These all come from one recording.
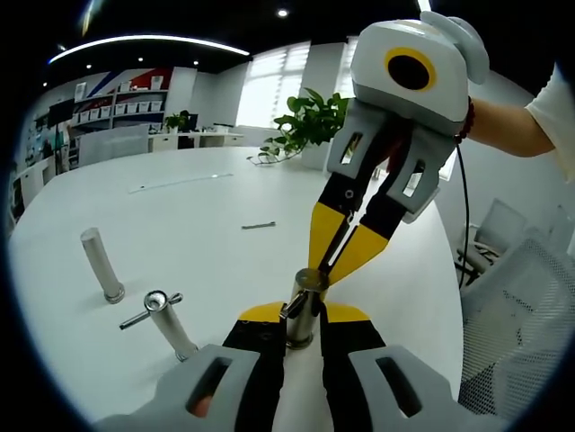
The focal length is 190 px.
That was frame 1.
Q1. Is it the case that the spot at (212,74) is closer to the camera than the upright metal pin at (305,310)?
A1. no

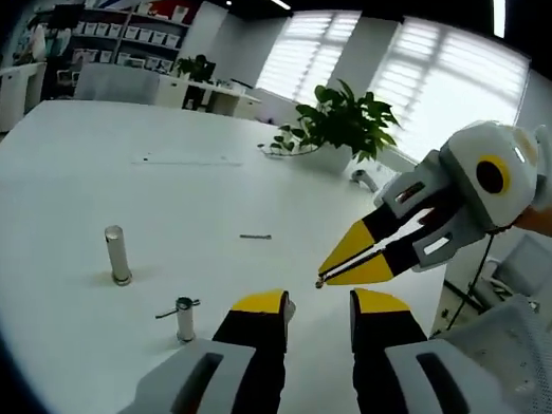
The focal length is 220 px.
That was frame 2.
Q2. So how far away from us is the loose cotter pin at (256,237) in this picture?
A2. Roughly 13.8 in from the viewpoint.

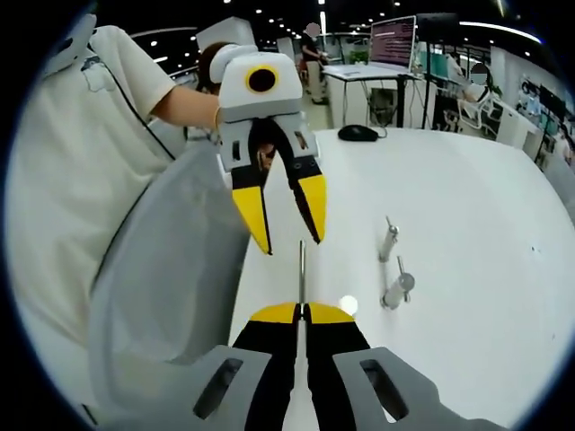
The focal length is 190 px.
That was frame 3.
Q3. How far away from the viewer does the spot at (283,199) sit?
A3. Approximately 13.8 in.

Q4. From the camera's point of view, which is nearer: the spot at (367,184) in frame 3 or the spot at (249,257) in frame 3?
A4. The spot at (249,257) in frame 3 is nearer.

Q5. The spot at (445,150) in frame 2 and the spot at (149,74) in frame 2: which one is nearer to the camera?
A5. That would be the spot at (445,150) in frame 2.

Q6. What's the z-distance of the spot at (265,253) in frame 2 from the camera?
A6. It's roughly 12.7 in from the lens.

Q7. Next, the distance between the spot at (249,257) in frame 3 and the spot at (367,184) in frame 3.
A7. About 9.7 in, straight-line.

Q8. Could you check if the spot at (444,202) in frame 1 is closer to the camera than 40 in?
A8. no

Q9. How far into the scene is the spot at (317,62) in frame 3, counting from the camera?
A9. I'd estimate 102.6 in.

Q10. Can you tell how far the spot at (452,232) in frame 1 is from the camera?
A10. About 68.6 in from the camera.

